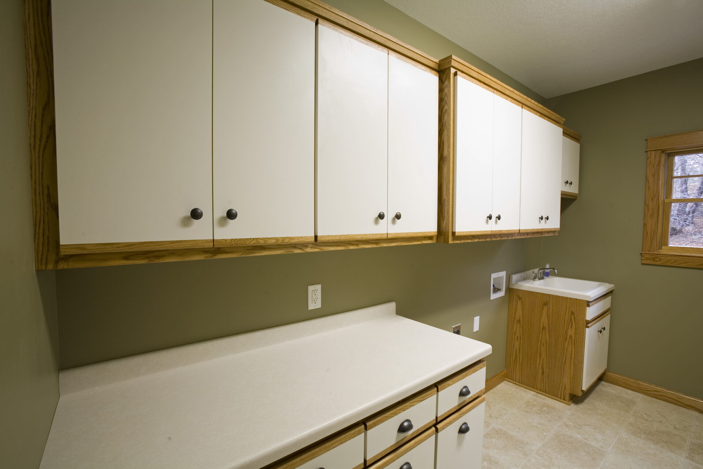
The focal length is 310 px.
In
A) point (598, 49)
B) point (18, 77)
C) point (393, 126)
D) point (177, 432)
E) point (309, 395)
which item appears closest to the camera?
point (18, 77)

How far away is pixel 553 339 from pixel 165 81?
3.05 m

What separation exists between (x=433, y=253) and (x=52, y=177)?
1.91 metres

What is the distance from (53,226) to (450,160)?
154 centimetres

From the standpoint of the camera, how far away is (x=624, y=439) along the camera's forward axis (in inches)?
83.2

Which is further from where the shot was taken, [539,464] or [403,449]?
[539,464]

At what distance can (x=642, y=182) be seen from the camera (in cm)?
271

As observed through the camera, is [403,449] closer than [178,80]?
No

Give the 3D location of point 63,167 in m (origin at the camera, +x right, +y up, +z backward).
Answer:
(-0.67, 0.16, -0.73)

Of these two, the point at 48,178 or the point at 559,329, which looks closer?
the point at 48,178

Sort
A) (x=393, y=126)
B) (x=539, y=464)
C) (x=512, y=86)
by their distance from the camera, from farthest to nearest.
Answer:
1. (x=512, y=86)
2. (x=539, y=464)
3. (x=393, y=126)

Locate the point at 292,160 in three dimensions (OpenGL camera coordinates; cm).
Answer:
(-20, 25, -107)

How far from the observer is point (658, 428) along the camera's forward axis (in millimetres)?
2225

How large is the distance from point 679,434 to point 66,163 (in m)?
3.60

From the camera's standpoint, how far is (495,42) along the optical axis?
220 cm

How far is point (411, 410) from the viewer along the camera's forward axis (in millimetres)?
1108

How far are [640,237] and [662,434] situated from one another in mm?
1501

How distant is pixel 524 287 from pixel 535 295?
108mm

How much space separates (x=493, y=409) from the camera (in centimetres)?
244

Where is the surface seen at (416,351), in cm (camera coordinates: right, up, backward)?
(28, -50, -134)

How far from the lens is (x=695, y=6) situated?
181 centimetres

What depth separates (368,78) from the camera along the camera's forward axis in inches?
50.2

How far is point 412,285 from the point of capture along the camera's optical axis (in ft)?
6.61
